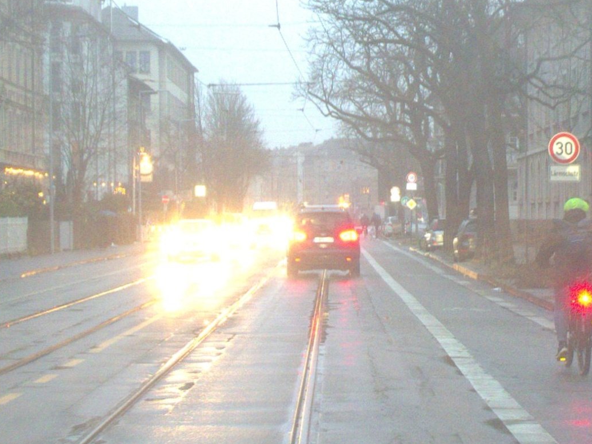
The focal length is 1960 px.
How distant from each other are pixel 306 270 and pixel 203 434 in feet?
111

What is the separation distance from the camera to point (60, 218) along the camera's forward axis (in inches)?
3073

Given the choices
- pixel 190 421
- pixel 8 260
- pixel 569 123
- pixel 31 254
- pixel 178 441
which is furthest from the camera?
pixel 31 254

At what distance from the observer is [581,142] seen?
36803 millimetres

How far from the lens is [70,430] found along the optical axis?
1503 cm

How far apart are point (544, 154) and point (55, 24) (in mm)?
34266

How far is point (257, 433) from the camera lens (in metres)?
14.6

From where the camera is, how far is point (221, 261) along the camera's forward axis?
220 ft

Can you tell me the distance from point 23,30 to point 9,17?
0.82 m

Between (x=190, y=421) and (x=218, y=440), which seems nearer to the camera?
(x=218, y=440)

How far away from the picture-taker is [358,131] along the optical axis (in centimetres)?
3723

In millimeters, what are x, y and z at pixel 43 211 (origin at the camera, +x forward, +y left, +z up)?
(77017, 9908, 429)

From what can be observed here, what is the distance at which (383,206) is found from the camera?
37.1 meters

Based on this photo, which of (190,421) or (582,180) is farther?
(582,180)

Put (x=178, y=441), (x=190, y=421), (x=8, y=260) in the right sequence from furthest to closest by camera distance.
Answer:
1. (x=8, y=260)
2. (x=190, y=421)
3. (x=178, y=441)

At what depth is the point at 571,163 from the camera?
121ft

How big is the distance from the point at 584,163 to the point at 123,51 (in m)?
34.6

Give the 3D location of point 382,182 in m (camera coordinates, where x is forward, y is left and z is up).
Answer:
(37.26, -1.65, 0.76)

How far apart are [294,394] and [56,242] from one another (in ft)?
197

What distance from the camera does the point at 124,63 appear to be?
69.1 meters

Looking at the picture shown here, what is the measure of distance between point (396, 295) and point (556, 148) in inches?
161

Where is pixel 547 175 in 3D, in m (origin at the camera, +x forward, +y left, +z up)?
(36.88, -4.74, 0.88)

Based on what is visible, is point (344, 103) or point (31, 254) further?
point (31, 254)
